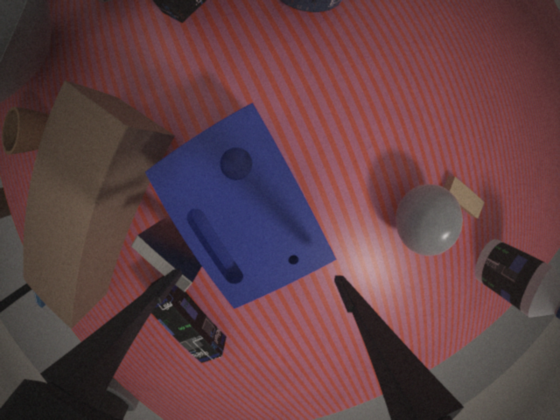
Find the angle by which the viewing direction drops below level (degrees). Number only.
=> 77
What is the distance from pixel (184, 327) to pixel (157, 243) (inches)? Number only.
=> 4.1
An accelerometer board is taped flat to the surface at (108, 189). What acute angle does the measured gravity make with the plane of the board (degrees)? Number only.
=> 0
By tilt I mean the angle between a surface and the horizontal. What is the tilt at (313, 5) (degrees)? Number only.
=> 90
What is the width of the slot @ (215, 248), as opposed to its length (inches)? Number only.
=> 0.5
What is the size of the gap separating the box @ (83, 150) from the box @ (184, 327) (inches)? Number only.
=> 1.9
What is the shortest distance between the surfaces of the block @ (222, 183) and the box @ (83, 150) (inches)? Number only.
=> 0.9
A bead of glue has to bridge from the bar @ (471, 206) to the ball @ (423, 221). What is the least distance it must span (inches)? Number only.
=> 0.7
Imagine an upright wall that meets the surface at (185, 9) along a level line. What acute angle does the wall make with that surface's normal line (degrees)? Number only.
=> 90
